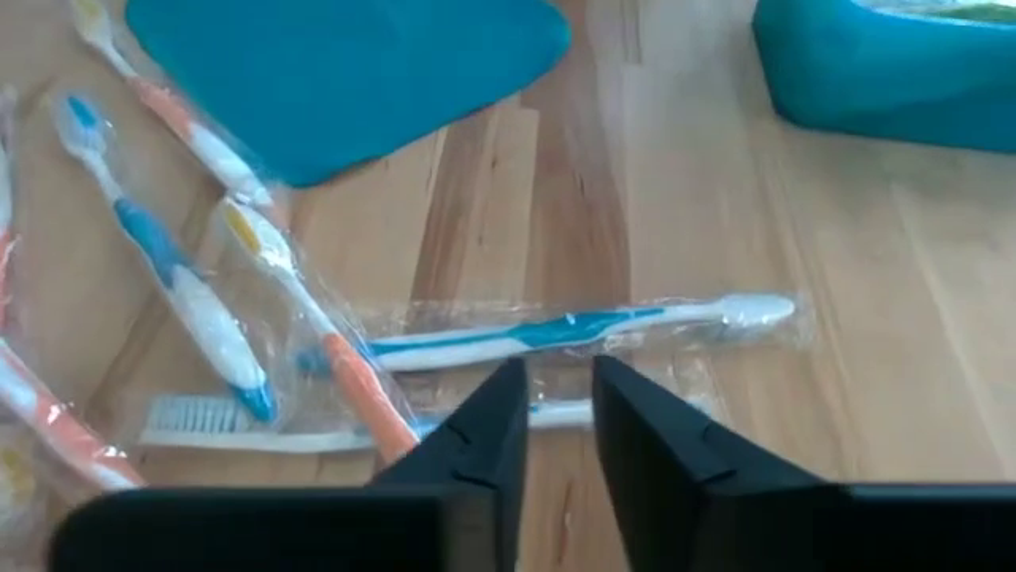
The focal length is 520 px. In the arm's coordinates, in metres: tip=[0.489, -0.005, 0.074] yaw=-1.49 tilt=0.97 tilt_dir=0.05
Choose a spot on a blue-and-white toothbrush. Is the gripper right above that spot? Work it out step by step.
Blue-and-white toothbrush: at (554, 331)
Going straight down, the gripper lands at: (537, 470)
Error right in the image ~ 0.006 m
Error up in the image ~ 0.046 m
Image right, in the arm's axes = (cos(yaw), sin(yaw)) = (cos(-1.49), sin(-1.49)) = (0.081, -0.997)
Image up, in the arm's axes = (-sin(yaw), cos(yaw)) = (0.997, 0.081)
Move = error right * image right + error up * image up = 0.006 * (0.081, -0.997) + 0.046 * (0.997, 0.081) = (0.046, -0.002) m
New position = tip + move = (0.489, -0.005) + (0.046, -0.002) = (0.535, -0.007) m
Length of the move = sqrt(0.046**2 + (-0.002)**2) = 0.046 m
Lined up (within 0.02 m)? 0.046 >= 0.02, so no
